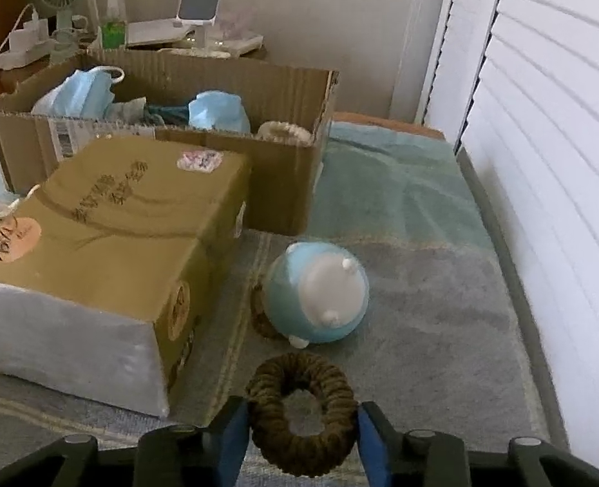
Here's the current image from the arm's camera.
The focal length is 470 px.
How far is point [266, 399] from me, looking through this camera, in cm? Just the number. 12.7
What's the length of the vector from point [263, 223] to point [20, 190], in cm? Just the number. 18.1
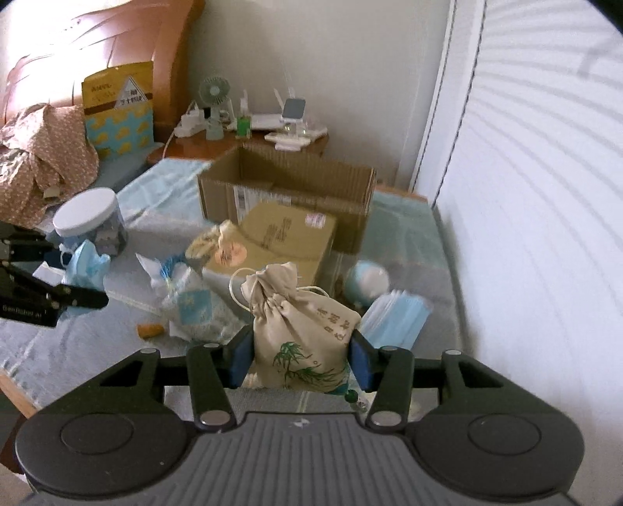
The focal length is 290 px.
How far is point [259, 177] from me, looking through this camera, in cm? Just the number. 47.2
What's the length of the vector from point [513, 125] to point [235, 173], in cm? Just the number. 41.7
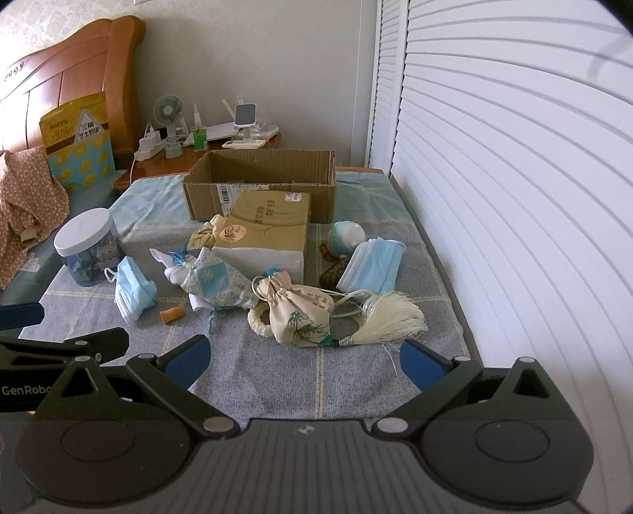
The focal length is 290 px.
How far is point [65, 257] from me, looking through this camera, in cm? Just the number. 29.8
What's the length of the vector from point [488, 268] to point [178, 77], in cm? Just the number. 115.8
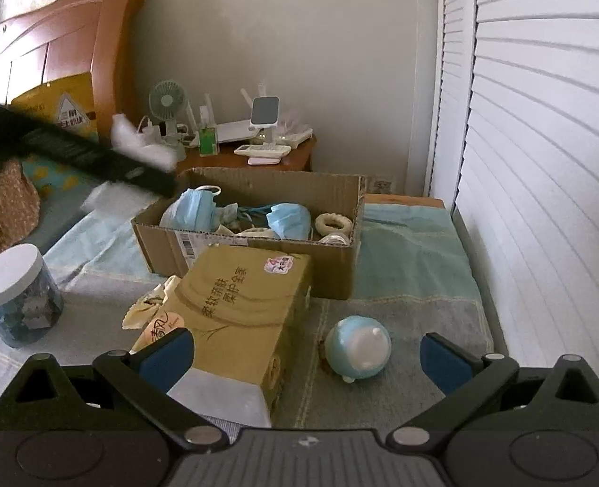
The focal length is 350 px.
How far is point [28, 102] from me, looking through this camera, in cm? Just the number. 65.4
What's the length of the vector from point [314, 424] to point [386, 84], in cm? Just the number. 90.2
